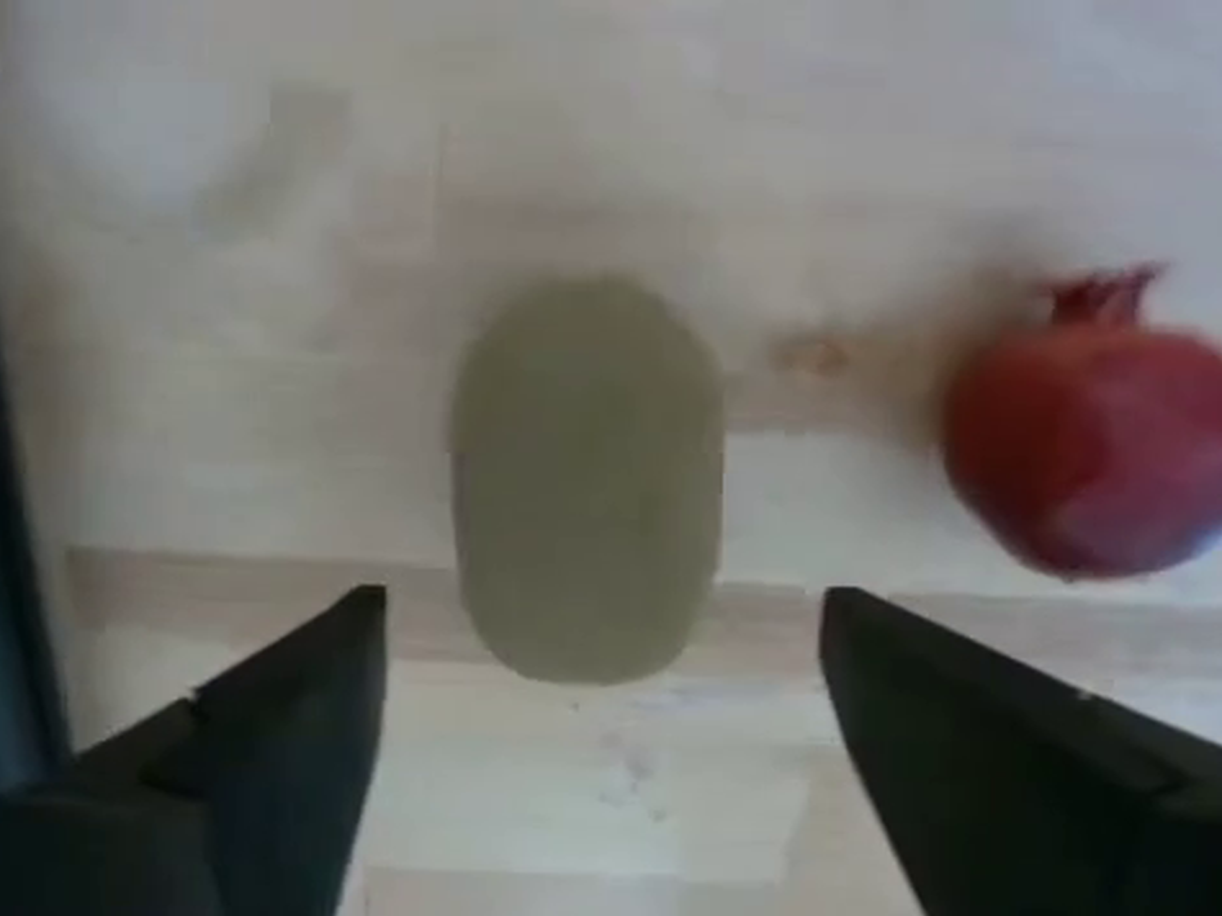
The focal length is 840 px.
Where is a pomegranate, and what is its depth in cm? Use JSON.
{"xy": [1102, 425], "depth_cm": 12.5}
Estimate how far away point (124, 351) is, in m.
0.160
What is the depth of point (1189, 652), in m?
0.193
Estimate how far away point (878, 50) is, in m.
0.136
